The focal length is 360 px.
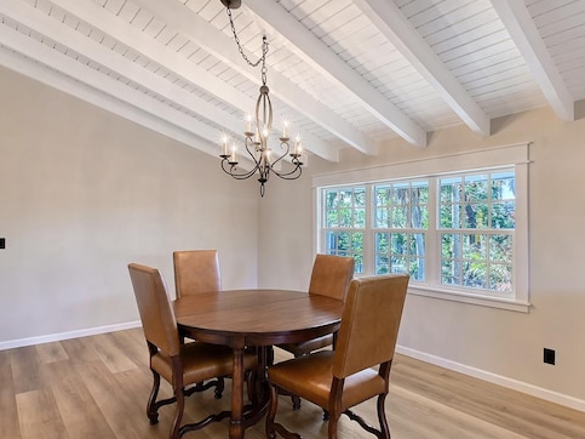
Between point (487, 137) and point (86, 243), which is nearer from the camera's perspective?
point (487, 137)

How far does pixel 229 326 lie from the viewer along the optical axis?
1951mm

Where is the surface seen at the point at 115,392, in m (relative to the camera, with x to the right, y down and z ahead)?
(-1.33, 1.30, 2.71)

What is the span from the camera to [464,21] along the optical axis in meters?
2.12

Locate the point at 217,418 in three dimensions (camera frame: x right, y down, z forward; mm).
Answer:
(-456, 1212, 2182)

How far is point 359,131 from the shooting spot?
374 cm

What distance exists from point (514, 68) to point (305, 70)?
1.48 meters

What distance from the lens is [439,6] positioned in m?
2.06

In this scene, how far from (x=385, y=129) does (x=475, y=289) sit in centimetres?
170

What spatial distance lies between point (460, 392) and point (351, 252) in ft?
5.99

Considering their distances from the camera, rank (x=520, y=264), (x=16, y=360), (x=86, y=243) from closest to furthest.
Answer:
(x=520, y=264) → (x=16, y=360) → (x=86, y=243)

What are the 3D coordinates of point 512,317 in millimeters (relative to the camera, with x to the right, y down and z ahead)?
(1726, 765, 2832)

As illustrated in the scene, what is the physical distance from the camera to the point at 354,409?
99.0 inches

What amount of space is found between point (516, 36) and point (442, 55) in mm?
517

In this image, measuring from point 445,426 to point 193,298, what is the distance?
191 cm

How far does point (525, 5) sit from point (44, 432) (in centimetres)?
365

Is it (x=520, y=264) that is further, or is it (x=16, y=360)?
(x=16, y=360)

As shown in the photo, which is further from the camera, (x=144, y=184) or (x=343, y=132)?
(x=144, y=184)

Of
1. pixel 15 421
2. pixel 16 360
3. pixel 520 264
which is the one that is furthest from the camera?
pixel 16 360

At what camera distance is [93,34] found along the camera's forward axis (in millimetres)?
3044

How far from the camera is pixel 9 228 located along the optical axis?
146 inches

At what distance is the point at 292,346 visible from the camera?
2537 mm

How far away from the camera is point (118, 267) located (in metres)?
4.32
